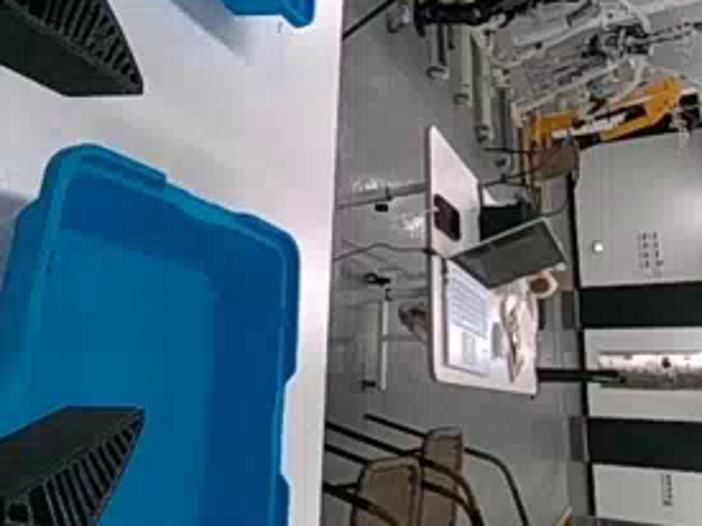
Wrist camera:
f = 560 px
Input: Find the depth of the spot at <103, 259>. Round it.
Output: I'd estimate 39 centimeters.
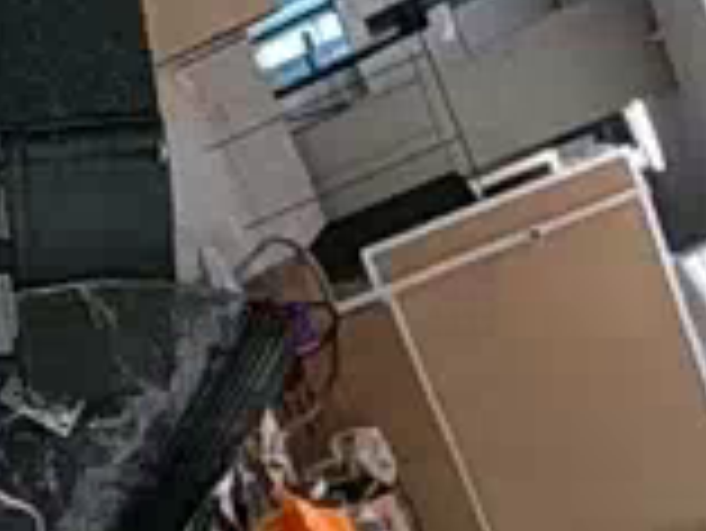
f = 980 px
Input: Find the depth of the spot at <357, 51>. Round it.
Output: I'd estimate 566 centimeters.
